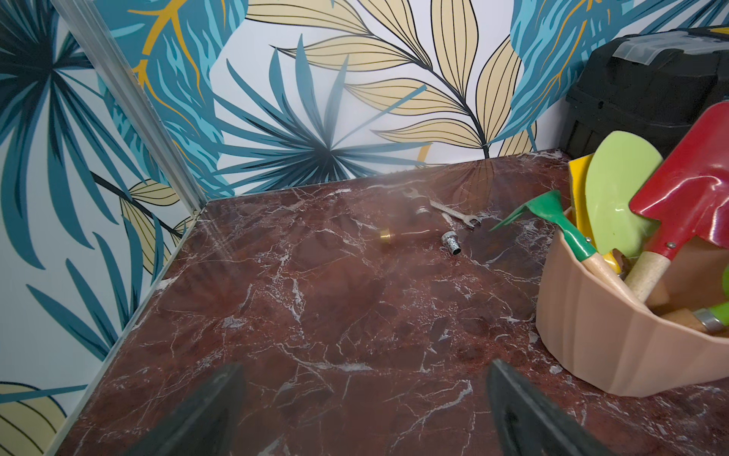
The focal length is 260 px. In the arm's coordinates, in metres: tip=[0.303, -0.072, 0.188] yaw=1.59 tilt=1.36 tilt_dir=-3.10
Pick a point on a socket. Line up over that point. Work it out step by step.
Socket: at (451, 241)
Going straight down, the gripper lands: below the picture
Offset right in the picture ≈ 0.115 m
Offset up in the picture ≈ 0.230 m
Picture right, in the arm's axes = (cos(yaw), sin(yaw)) = (cos(1.59), sin(1.59)) = (-0.019, 1.000)
Picture up, in the arm's axes = (-sin(yaw), cos(yaw)) = (-1.000, -0.019)
Move = offset right × picture right + offset up × picture up = 0.115 × (-0.019, 1.000) + 0.230 × (-1.000, -0.019) = (-0.232, 0.111) m
Target = tip + move = (0.303, -0.072) + (-0.232, 0.111) = (0.071, 0.039) m
Distance to move = √((-0.232)² + 0.111²) = 0.257 m
Lined up before moving (within 0.02 m)? 0.257 ≥ 0.02, so no
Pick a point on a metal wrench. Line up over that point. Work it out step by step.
Metal wrench: at (450, 208)
Going straight down, the gripper lands: below the picture
Offset right in the picture ≈ 0.137 m
Offset up in the picture ≈ 0.317 m
Picture right, in the arm's axes = (cos(yaw), sin(yaw)) = (cos(1.59), sin(1.59)) = (-0.019, 1.000)
Picture up, in the arm's axes = (-sin(yaw), cos(yaw)) = (-1.000, -0.019)
Move = offset right × picture right + offset up × picture up = 0.137 × (-0.019, 1.000) + 0.317 × (-1.000, -0.019) = (-0.320, 0.131) m
Target = tip + move = (0.303, -0.072) + (-0.320, 0.131) = (-0.017, 0.059) m
Distance to move = √((-0.320)² + 0.131²) = 0.346 m
Lined up before moving (within 0.02 m)? 0.346 ≥ 0.02, so no
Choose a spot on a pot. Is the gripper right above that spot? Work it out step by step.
Pot: at (592, 347)
Going straight down, the gripper lands: below the picture
Offset right in the picture ≈ 0.175 m
Offset up in the picture ≈ 0.060 m
Picture right, in the arm's axes = (cos(yaw), sin(yaw)) = (cos(1.59), sin(1.59)) = (-0.019, 1.000)
Picture up, in the arm's axes = (-sin(yaw), cos(yaw)) = (-1.000, -0.019)
Move = offset right × picture right + offset up × picture up = 0.175 × (-0.019, 1.000) + 0.060 × (-1.000, -0.019) = (-0.063, 0.174) m
Target = tip + move = (0.303, -0.072) + (-0.063, 0.174) = (0.240, 0.102) m
Distance to move = √((-0.063)² + 0.174²) = 0.185 m
Lined up (within 0.02 m)? 0.185 ≥ 0.02, so no
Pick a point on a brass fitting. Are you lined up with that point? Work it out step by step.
Brass fitting: at (387, 236)
Going straight down, the gripper lands: below the picture
Offset right in the picture ≈ 0.024 m
Offset up in the picture ≈ 0.246 m
Picture right, in the arm's axes = (cos(yaw), sin(yaw)) = (cos(1.59), sin(1.59)) = (-0.019, 1.000)
Picture up, in the arm's axes = (-sin(yaw), cos(yaw)) = (-1.000, -0.019)
Move = offset right × picture right + offset up × picture up = 0.024 × (-0.019, 1.000) + 0.246 × (-1.000, -0.019) = (-0.246, 0.019) m
Target = tip + move = (0.303, -0.072) + (-0.246, 0.019) = (0.057, -0.053) m
Distance to move = √((-0.246)² + 0.019²) = 0.247 m
Lined up (within 0.02 m)? 0.247 ≥ 0.02, so no
